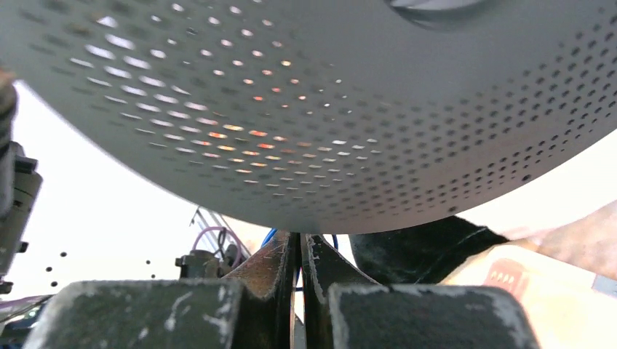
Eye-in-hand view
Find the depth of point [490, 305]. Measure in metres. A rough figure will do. Roughly 0.03 m.
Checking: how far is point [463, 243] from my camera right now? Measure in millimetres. Roughly 290 mm.
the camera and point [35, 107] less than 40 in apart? Yes.
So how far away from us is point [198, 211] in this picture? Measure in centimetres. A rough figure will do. Roughly 82 cm.
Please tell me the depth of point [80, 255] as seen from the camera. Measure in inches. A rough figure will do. Roughly 16 in.
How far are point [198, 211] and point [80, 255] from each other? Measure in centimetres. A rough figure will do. Roughly 41 cm.
